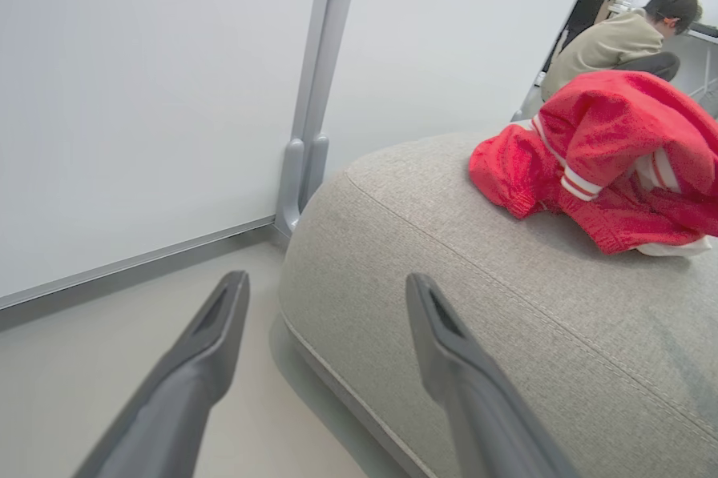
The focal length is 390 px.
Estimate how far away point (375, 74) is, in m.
0.736
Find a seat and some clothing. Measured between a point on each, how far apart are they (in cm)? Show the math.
Seat: at (524, 348), depth ~ 30.8 cm
Clothing: at (620, 158), depth ~ 28.4 cm
Offset across the image ~ 15.8 cm
Depth offset = 30.8 - 28.4 = 2.4 cm
Straight-line distance = sqrt(offset across the image**2 + depth offset**2) = sqrt(15.8**2 + 2.4**2) = 16.0 cm
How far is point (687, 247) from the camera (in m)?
0.325
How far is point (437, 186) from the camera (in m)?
0.400
